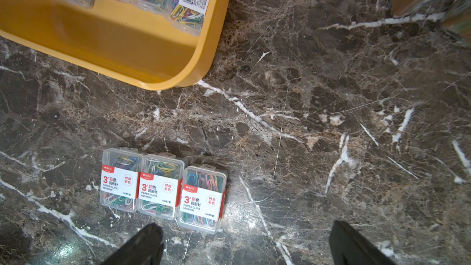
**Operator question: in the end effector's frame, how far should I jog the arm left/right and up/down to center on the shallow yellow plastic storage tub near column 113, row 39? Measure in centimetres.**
17.1 left, 8.4 up

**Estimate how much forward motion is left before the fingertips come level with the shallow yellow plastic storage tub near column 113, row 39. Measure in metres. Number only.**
0.187

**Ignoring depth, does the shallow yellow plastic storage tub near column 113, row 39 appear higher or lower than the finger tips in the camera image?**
higher

